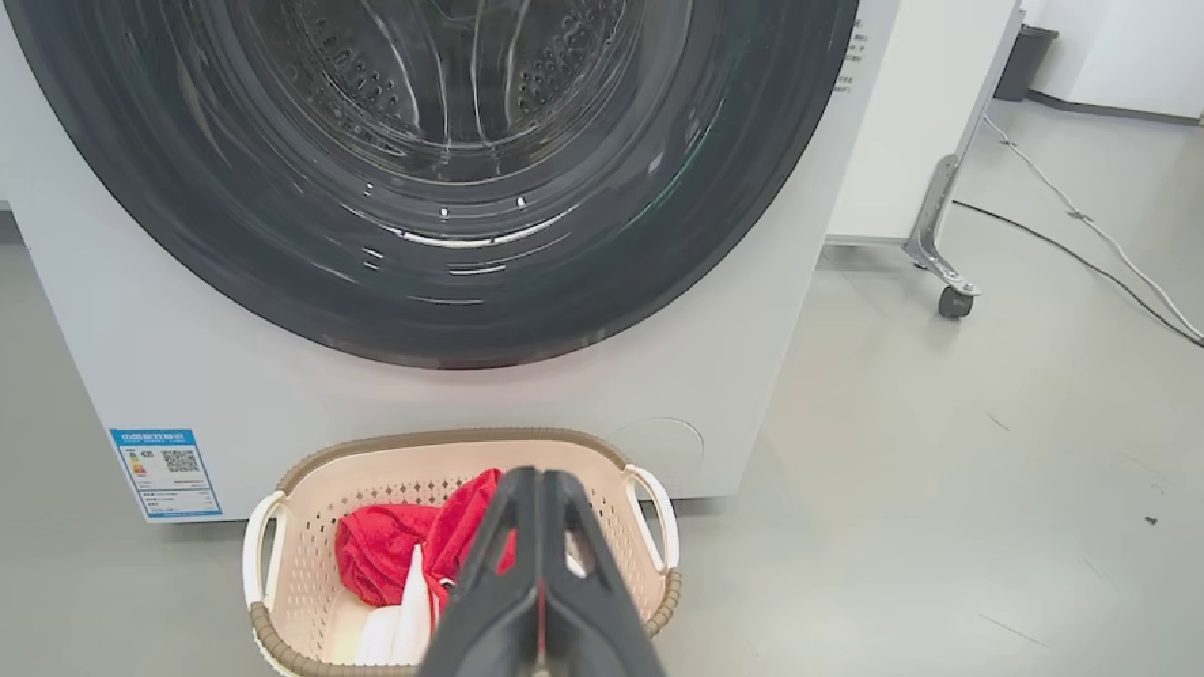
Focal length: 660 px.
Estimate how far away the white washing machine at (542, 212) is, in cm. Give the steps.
Actual span ≈ 56.6 cm
Edge pixels: (14, 212), (829, 212)
Span in pixels = 829 - 14 = 815 px
Depth = focal length × actual span / span in pixels = 660 × 56.6 / 815 = 45.8 cm
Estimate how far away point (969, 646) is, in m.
0.605
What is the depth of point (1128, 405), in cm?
96.8
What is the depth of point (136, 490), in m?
0.570
